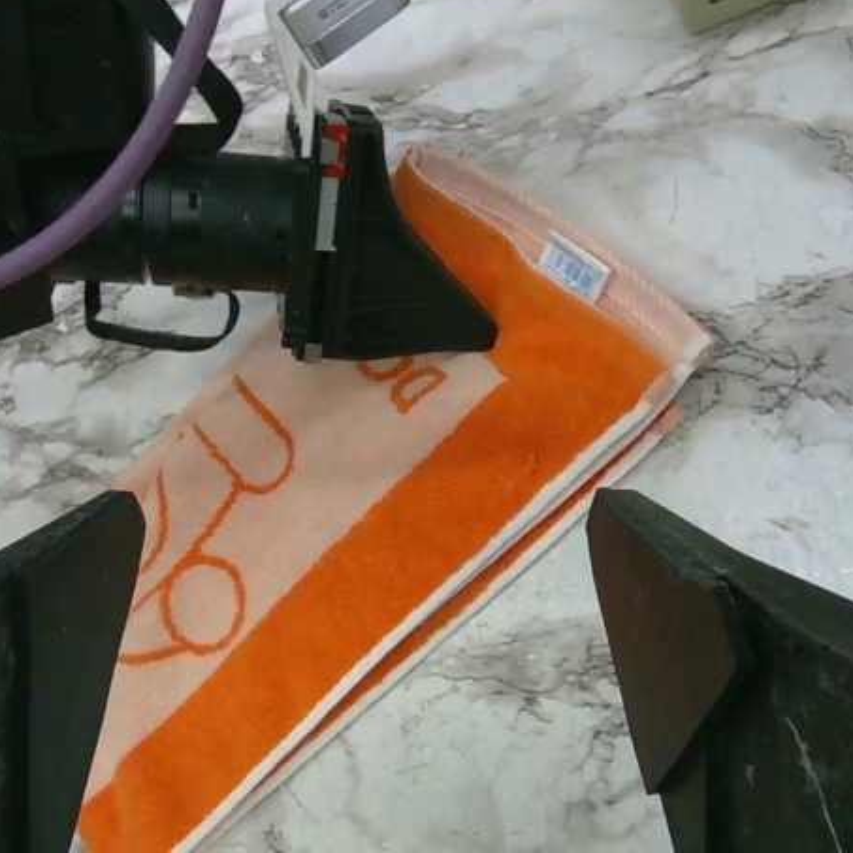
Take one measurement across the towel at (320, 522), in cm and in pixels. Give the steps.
Physical size ≈ 17.5 cm
Opposite edges: (189, 405), (447, 634)
Size in the image = sqrt((447 - 189)^2 + (634 - 405)^2) = 345 px
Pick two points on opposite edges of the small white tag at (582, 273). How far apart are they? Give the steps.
Physical size ≈ 3.1 cm
Opposite edges: (545, 249), (603, 288)
Size in the image = sqrt((603 - 545)^2 + (288 - 249)^2) = 70 px
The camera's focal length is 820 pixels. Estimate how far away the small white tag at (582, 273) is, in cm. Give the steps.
Distance = focal length * physical size / size in the image = 820 * 3.1 / 70 = 36.3 cm
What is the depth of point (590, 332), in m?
0.352
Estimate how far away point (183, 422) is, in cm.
42.3
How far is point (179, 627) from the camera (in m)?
0.393
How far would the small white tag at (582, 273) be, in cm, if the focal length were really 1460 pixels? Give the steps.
Distance = focal length * physical size / size in the image = 1460 * 3.1 / 70 = 64.7 cm
